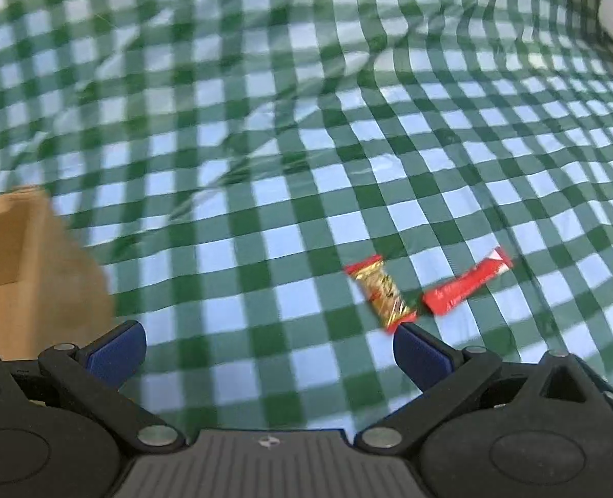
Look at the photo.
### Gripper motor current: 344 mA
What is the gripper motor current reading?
The gripper motor current is 344 mA.

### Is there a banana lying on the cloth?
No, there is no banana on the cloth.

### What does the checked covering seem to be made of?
Woven cloth

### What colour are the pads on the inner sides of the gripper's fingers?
Dark blue

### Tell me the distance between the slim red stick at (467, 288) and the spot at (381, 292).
About 0.077 m apart.

